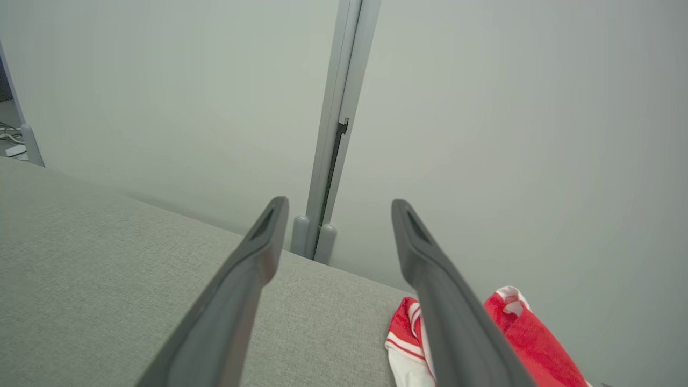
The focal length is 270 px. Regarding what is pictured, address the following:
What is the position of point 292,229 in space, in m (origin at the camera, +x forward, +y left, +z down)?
(0.660, 0.125, 0.101)

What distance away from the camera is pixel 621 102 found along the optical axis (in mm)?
391

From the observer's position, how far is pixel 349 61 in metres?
0.483

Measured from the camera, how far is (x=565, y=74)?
1.305ft

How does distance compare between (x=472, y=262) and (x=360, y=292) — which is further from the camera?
(x=472, y=262)

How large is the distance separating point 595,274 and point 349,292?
0.540 metres

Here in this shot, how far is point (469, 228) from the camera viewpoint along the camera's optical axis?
0.547 m

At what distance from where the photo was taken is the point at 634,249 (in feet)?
1.544

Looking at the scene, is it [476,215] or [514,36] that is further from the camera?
[476,215]

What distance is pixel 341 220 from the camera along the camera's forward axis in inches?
24.64

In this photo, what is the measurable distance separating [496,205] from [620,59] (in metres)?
0.289

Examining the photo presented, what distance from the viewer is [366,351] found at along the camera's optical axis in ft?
0.854

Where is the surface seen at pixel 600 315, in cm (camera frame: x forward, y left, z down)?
(54.6, -56.5, 28.0)

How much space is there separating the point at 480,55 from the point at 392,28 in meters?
0.150

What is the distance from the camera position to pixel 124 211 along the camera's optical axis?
0.378m

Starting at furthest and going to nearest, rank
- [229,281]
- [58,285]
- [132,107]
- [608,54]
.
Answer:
[132,107], [608,54], [58,285], [229,281]

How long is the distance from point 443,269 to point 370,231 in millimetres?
550
